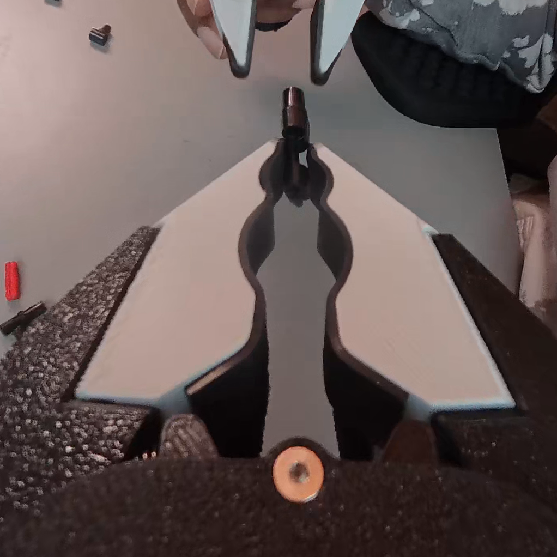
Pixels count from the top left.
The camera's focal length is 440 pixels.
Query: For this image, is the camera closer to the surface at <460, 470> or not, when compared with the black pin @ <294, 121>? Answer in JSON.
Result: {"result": true}
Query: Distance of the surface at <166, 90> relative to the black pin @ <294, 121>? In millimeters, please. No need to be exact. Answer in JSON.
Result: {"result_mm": 156}
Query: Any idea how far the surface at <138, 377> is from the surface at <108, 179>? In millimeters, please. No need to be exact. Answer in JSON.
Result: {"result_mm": 171}
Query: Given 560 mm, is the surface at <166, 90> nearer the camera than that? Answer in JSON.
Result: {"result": true}
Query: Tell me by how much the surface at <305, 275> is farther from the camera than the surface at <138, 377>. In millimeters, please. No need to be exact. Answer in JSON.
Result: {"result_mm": 161}
